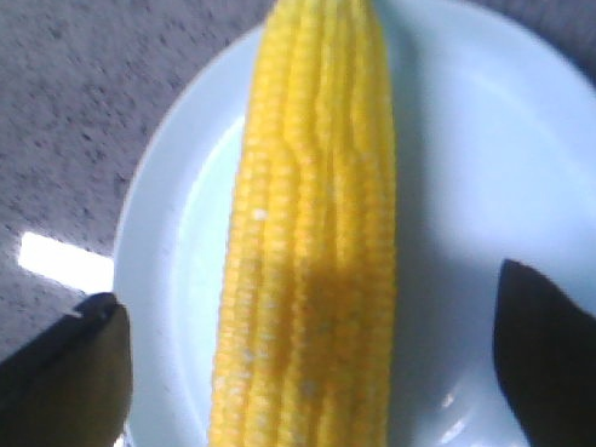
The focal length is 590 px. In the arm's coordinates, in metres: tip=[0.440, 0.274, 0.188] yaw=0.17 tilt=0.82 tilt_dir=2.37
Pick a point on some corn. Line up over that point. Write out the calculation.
Corn: at (305, 317)
Going straight down, the gripper lands at: (399, 331)
Offset right in the image: about -0.017 m
Offset up in the image: about 0.004 m
Image right, in the arm's axes = (cos(yaw), sin(yaw)) = (cos(0.17), sin(0.17)) = (0.986, 0.169)
Image up, in the arm's axes = (-sin(yaw), cos(yaw)) = (-0.169, 0.986)
Move = offset right * image right + offset up * image up = -0.017 * (0.986, 0.169) + 0.004 * (-0.169, 0.986) = (-0.017, 0.001) m
Target = tip + move = (0.440, 0.274) + (-0.017, 0.001) = (0.423, 0.275) m
Distance to move = sqrt((-0.017)^2 + 0.001^2) = 0.017 m
Lined up already (within 0.02 m)? 0.017 < 0.02, so yes
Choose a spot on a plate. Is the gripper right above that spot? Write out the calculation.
Plate: at (521, 168)
Going straight down, the gripper lands at: (399, 331)
Offset right in the image: about 0.027 m
Offset up in the image: about 0.043 m
Image right, in the arm's axes = (cos(yaw), sin(yaw)) = (cos(0.17), sin(0.17)) = (0.986, 0.169)
Image up, in the arm's axes = (-sin(yaw), cos(yaw)) = (-0.169, 0.986)
Move = offset right * image right + offset up * image up = 0.027 * (0.986, 0.169) + 0.043 * (-0.169, 0.986) = (0.019, 0.047) m
Target = tip + move = (0.440, 0.274) + (0.019, 0.047) = (0.459, 0.321) m
Distance to move = sqrt(0.019^2 + 0.047^2) = 0.051 m
Lined up (within 0.02 m)? 0.051 >= 0.02, so no
